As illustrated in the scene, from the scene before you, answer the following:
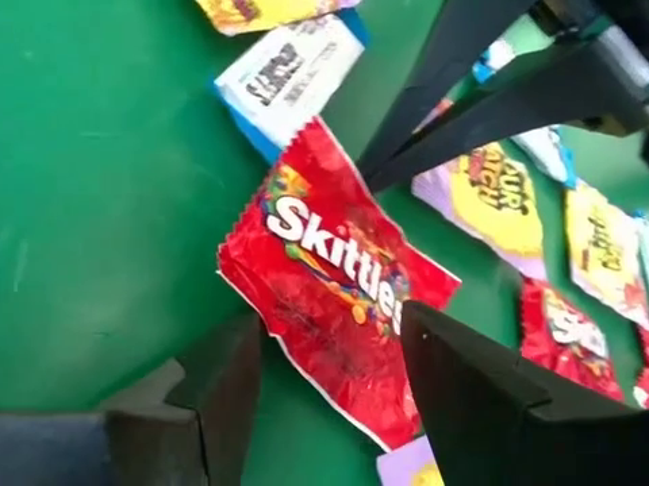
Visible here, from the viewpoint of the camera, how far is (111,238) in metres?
0.099

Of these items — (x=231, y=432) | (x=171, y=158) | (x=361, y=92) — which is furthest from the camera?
(x=361, y=92)

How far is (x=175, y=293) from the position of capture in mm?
104

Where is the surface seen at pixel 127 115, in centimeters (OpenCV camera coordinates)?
(-5.1, -3.3, 11.0)

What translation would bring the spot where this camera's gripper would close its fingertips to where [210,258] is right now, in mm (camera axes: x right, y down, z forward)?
(-33, -16, 3)

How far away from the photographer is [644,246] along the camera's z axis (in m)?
0.329

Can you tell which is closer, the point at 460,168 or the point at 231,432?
the point at 231,432

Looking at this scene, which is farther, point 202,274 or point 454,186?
point 454,186

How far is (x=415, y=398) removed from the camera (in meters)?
0.097

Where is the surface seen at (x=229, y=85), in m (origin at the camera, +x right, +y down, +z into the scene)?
(-0.027, -0.045, 0.124)

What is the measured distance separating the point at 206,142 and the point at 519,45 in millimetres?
253

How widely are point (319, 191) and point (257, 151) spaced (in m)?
0.028

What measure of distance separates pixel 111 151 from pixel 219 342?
58 mm

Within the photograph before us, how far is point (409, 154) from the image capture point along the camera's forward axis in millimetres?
137

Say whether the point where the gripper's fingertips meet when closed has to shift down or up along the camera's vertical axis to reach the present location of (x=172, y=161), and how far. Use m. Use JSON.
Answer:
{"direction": "up", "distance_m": 0.042}

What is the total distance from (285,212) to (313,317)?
27 millimetres

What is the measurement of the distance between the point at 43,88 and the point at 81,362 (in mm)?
64

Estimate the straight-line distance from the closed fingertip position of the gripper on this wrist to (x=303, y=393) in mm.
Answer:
25

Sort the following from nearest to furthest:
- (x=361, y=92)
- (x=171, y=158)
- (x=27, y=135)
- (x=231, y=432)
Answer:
(x=231, y=432) → (x=27, y=135) → (x=171, y=158) → (x=361, y=92)

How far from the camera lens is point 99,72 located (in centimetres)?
10.8

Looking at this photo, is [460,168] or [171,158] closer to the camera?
[171,158]

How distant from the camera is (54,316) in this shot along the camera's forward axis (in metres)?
0.087

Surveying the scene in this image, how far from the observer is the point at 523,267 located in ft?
0.646

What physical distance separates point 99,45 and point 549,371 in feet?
0.411

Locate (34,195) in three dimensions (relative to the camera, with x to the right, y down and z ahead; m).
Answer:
(-0.063, -0.010, 0.091)

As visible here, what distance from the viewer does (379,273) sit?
0.412 ft

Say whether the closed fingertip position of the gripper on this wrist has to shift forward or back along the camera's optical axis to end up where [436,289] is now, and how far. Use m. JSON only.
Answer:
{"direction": "forward", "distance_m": 0.035}
